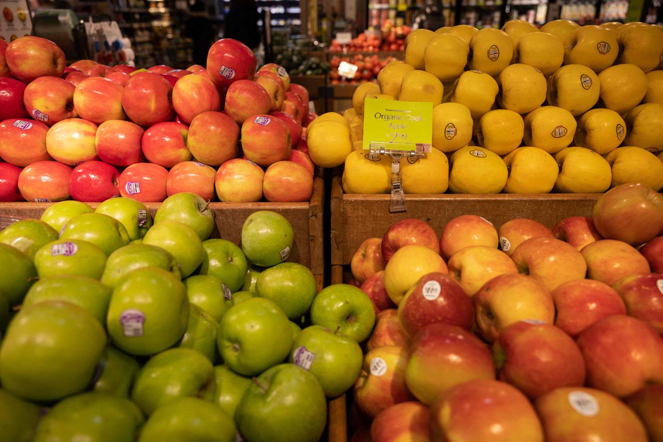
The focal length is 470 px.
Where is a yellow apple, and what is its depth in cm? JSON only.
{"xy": [582, 171], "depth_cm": 66.5}
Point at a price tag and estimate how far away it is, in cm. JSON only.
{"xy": [398, 125], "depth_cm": 67.3}
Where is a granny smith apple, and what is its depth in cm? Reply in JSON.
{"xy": [147, 311], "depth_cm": 38.8}
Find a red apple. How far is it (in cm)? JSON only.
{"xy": [445, 360], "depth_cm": 38.4}
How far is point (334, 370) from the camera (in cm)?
45.3
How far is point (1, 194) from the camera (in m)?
0.714
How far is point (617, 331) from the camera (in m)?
0.386
